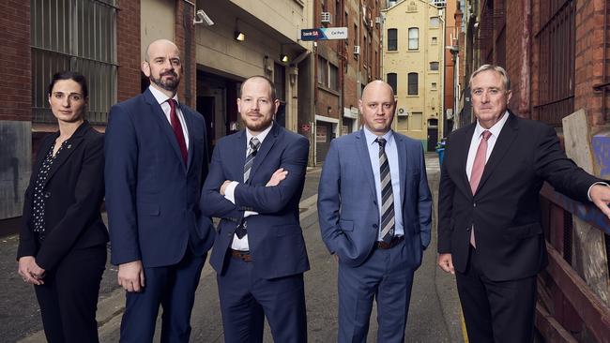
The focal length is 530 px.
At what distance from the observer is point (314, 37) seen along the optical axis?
1870 cm

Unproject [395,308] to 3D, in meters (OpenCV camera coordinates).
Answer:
(0.54, 0.83, 3.17)

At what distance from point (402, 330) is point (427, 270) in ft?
11.6

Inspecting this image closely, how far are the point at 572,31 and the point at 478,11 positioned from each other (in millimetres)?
11969

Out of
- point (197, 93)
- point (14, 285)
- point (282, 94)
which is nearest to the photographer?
point (14, 285)

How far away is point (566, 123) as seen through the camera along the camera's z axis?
308 cm

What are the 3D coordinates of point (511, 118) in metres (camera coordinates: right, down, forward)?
(1.17, -0.30, 2.98)

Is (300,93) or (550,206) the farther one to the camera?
(300,93)

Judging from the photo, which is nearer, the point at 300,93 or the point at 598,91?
the point at 598,91

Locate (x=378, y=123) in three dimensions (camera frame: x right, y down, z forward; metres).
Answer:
(0.45, -0.30, 3.24)

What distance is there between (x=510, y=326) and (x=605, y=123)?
1453 millimetres

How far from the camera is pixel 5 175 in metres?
7.45

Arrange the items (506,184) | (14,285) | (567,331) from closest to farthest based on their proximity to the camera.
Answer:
(506,184), (567,331), (14,285)

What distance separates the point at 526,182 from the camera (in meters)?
2.83

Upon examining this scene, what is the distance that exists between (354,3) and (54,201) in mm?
31213

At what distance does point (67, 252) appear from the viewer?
9.39ft

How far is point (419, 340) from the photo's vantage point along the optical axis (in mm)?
4227

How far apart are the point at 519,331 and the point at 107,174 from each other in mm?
2403

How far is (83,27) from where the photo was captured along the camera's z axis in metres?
8.94

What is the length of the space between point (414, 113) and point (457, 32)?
42.2 feet

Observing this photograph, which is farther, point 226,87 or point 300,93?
point 300,93

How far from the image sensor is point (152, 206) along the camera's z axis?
2.95 m

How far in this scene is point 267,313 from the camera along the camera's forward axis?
295cm
